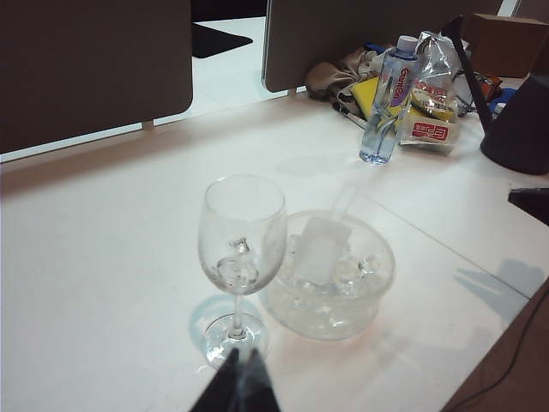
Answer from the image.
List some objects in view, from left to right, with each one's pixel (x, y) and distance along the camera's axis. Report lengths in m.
- black mat: [206, 41]; 1.304 m
- ice cube: [229, 269]; 0.314 m
- ice cube: [241, 245]; 0.301 m
- clear wine glass: [243, 229]; 0.293 m
- ice cube: [250, 271]; 0.317 m
- translucent plastic scoop: [322, 242]; 0.497 m
- beige cloth: [326, 81]; 0.955 m
- clear bowl: [341, 308]; 0.454 m
- yellow sponge: [364, 93]; 0.899 m
- clear water bottle: [400, 68]; 0.665 m
- plastic snack bag: [429, 122]; 0.809 m
- cardboard box: [499, 46]; 1.262 m
- black kettle: [518, 139]; 0.794 m

